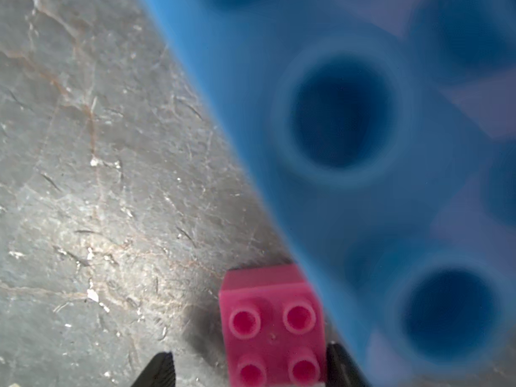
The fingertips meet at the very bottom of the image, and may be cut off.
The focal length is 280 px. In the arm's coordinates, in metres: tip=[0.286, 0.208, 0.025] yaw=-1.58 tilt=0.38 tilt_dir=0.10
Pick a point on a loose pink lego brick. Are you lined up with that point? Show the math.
Loose pink lego brick: pixel (271, 326)
Going straight down, the gripper lands at: (244, 376)
Error right in the picture ≈ 0.009 m
Error up in the picture ≈ 0.019 m
Picture right, in the arm's axes = (cos(yaw), sin(yaw)) = (cos(-1.58), sin(-1.58)) = (-0.009, -1.000)
Picture up, in the arm's axes = (-sin(yaw), cos(yaw)) = (1.000, -0.009)
Move = error right × picture right + error up × picture up = 0.009 × (-0.009, -1.000) + 0.019 × (1.000, -0.009) = (0.019, -0.009) m
Target = tip + move = (0.286, 0.208) + (0.019, -0.009) = (0.305, 0.199) m
Length of the move = √(0.019² + (-0.009)²) = 0.021 m
Lined up (within 0.02 m)? 0.021 ≥ 0.02, so no
